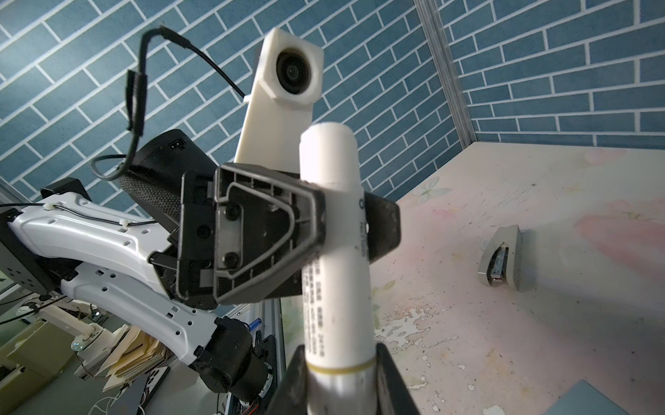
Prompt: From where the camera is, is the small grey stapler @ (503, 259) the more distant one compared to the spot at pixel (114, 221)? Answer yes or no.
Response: Yes

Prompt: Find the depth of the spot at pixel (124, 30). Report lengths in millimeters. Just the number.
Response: 524

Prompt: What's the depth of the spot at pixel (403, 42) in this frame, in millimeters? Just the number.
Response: 667

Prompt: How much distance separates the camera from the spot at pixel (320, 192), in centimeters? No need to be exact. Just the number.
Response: 7

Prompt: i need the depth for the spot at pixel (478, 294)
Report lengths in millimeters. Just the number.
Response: 359

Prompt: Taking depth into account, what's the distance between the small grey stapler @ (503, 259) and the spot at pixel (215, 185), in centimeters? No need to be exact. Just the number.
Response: 40

